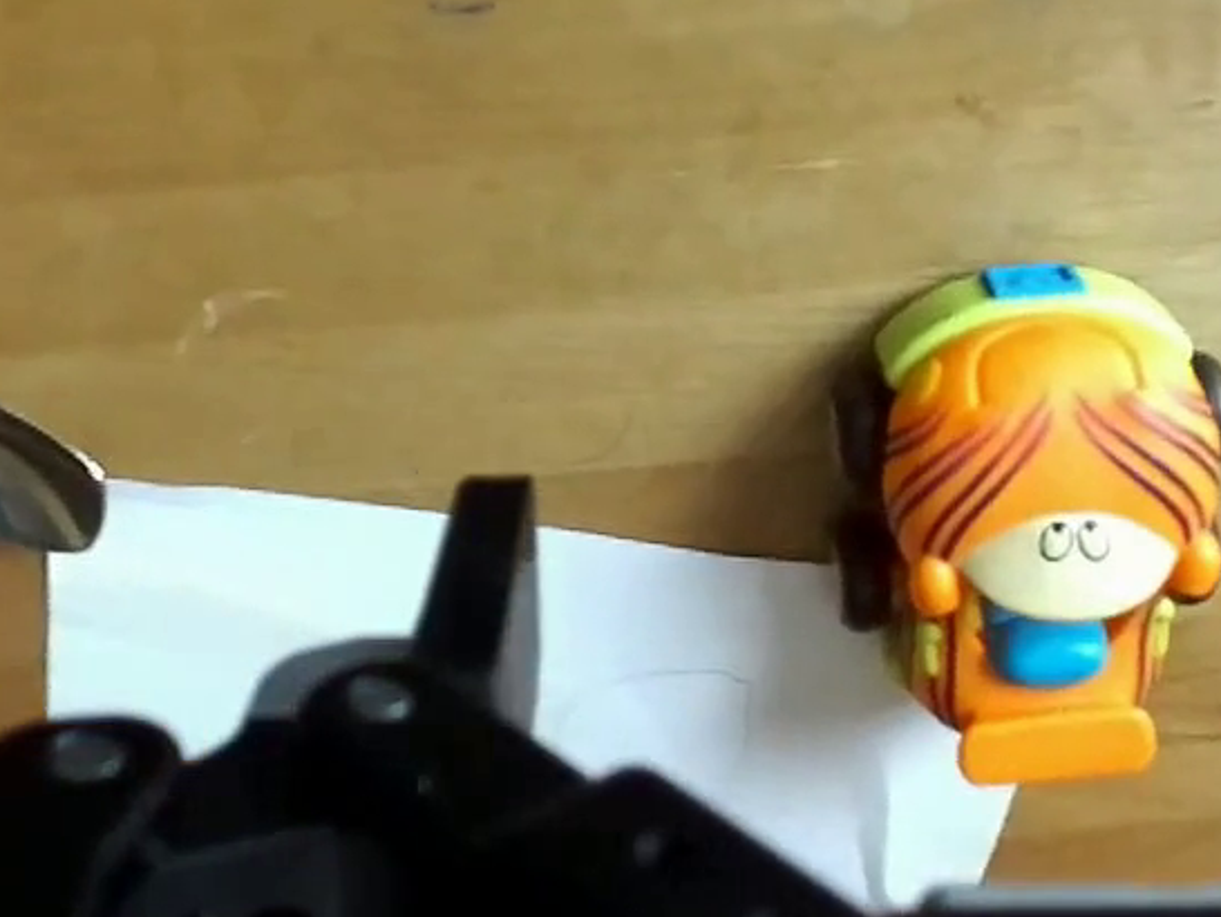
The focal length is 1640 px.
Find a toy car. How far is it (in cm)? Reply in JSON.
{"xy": [1040, 405], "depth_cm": 36.4}
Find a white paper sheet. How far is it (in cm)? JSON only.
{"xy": [714, 685], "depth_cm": 46.3}
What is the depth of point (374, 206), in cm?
39.0
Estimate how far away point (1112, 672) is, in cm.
39.3
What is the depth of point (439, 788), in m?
0.10
